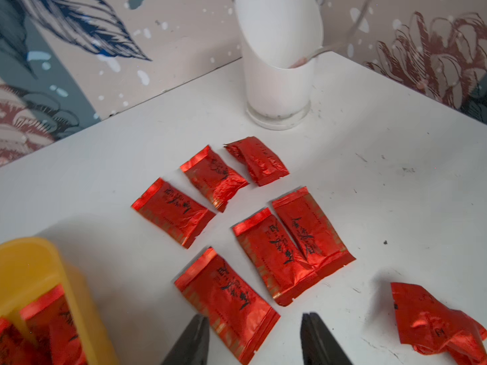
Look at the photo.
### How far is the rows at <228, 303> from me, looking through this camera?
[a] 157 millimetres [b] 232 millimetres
b

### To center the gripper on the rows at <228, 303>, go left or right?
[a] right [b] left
b

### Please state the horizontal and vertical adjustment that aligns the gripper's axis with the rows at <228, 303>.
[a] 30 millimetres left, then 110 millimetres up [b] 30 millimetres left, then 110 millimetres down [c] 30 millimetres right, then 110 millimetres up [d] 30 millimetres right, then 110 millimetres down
b

